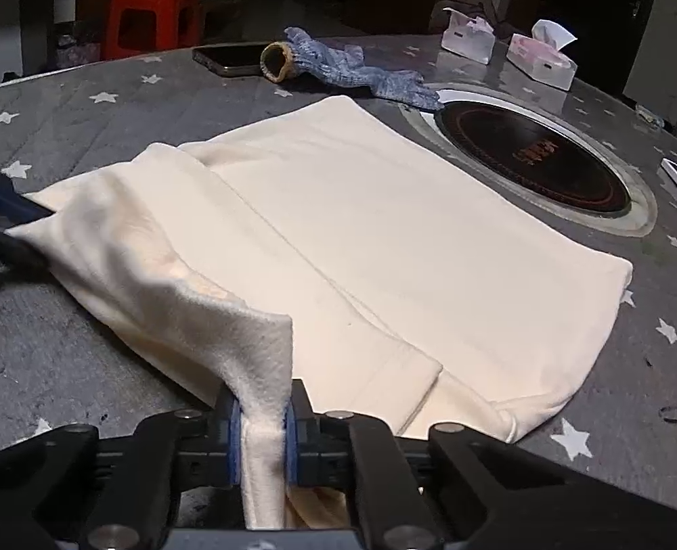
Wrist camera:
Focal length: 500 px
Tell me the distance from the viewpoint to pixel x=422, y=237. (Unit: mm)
302 mm from the camera.
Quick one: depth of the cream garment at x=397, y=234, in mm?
About 298 mm.
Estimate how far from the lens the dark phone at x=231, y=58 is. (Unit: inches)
About 19 in.
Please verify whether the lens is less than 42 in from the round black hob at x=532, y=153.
Yes.
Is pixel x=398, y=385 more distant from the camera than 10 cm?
Yes.
